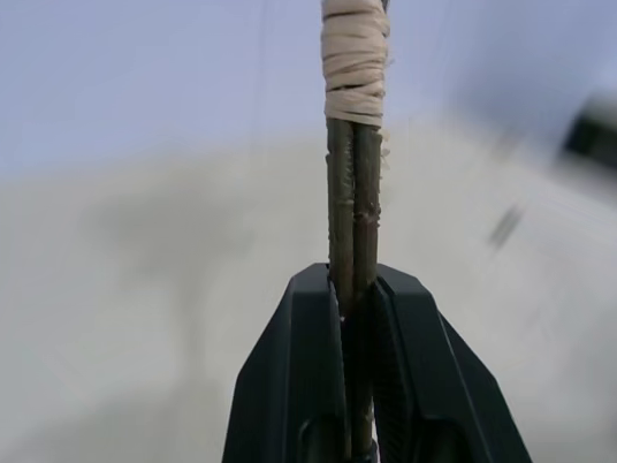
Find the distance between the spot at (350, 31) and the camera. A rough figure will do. 82 mm
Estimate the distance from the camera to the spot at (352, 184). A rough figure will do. 84 mm
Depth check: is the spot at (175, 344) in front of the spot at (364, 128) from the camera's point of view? nope
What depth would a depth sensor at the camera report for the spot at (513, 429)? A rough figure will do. 60 mm
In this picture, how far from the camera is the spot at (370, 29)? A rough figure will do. 81 mm
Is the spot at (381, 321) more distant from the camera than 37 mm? yep
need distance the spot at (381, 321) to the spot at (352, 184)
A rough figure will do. 25 mm
